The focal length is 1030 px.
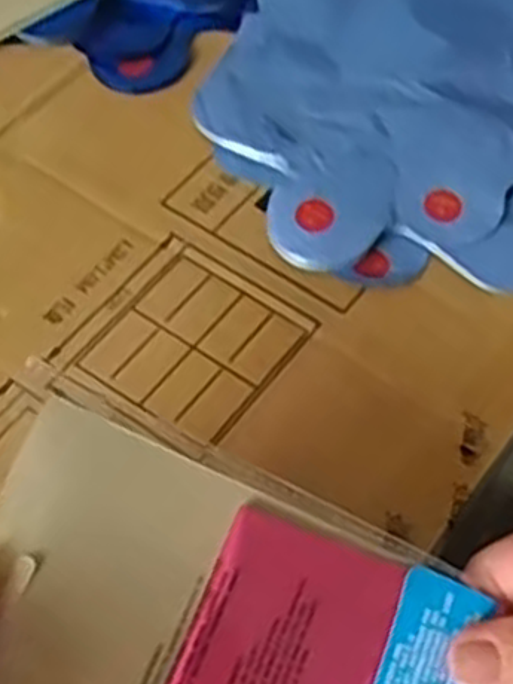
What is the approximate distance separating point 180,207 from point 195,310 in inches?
2.08

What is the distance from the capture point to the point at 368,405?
0.381m

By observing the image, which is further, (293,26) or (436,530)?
(293,26)

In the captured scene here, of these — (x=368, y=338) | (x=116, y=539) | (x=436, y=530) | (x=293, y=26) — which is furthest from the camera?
(x=293, y=26)

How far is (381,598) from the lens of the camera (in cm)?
29.0

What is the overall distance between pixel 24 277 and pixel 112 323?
0.135 feet

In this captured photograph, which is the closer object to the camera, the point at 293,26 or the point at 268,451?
the point at 268,451

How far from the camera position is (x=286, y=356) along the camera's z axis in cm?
39.1

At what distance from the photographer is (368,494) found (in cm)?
36.0

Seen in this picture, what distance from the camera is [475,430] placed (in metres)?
0.374

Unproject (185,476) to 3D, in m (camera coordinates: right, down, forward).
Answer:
(-0.020, 0.038, 0.287)

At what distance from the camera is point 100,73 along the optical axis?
0.476 m

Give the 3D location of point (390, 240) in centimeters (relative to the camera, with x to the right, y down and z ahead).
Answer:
(5.4, -4.0, 41.9)

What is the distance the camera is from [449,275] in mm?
412

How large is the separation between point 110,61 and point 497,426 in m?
0.238

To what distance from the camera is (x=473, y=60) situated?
47.4 centimetres

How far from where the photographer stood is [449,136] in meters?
0.442

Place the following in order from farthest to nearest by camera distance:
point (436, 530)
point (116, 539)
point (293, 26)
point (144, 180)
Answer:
point (293, 26)
point (144, 180)
point (436, 530)
point (116, 539)

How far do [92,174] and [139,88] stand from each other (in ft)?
0.173

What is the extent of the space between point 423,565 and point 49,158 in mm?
244

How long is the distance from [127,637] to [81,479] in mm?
44

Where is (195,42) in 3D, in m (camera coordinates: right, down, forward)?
(-0.027, -0.132, 0.489)

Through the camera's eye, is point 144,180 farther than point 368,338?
Yes
